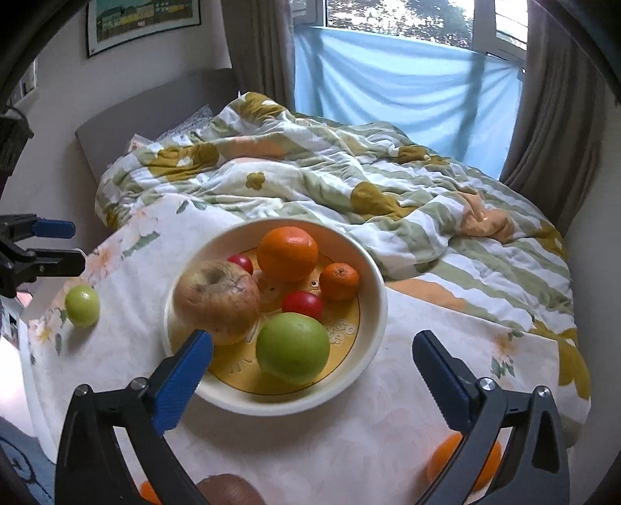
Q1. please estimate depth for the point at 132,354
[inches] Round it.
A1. About 7 inches.

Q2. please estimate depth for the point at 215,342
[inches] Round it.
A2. About 6 inches.

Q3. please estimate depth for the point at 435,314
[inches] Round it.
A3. About 9 inches.

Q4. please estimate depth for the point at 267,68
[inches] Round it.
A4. About 41 inches.

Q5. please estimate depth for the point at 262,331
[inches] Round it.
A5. About 6 inches.

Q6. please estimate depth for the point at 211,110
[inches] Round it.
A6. About 47 inches.

